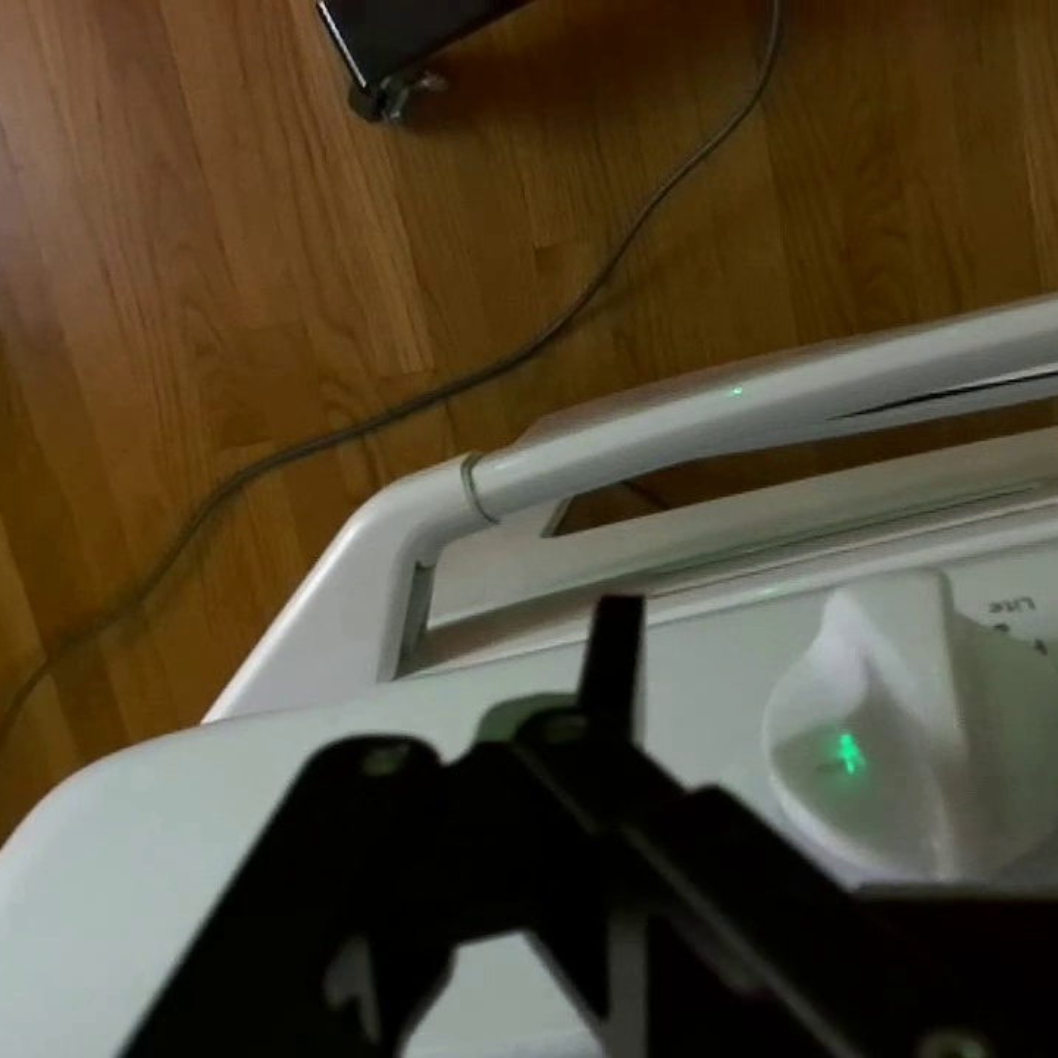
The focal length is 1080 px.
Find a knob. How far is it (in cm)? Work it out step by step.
Position in the image: (923, 739)
Endpoints: (806, 651), (1039, 839)
Size in pixels = √((1039 - 806)² + (839 - 651)²) = 299 px
True size ≈ 4.6 cm
Depth = focal length · true size / size in pixels = 1080 · 4.6 / 299 = 16.6 cm
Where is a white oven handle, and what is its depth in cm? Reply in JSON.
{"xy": [348, 622], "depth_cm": 26.6}
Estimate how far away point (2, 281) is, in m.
1.041
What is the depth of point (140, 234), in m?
1.024
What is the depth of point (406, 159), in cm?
99.9
